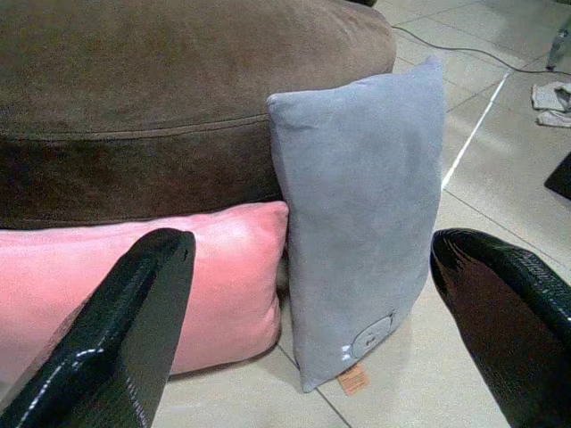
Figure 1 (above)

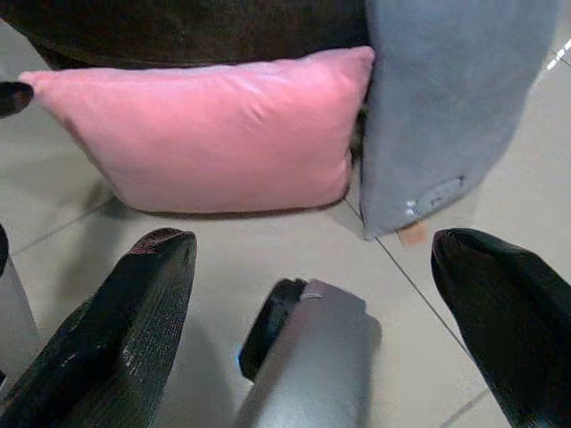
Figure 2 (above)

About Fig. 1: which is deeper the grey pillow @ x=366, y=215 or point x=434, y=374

Point x=434, y=374

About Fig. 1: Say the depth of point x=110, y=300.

6.5 cm

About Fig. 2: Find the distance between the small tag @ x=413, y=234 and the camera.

58.4 cm

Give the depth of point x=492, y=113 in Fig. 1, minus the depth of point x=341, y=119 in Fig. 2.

69.3 cm

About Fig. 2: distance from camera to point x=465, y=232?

8.7 cm

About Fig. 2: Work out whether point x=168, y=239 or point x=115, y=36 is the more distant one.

Point x=115, y=36

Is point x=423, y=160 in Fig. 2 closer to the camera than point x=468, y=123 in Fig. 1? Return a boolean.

True

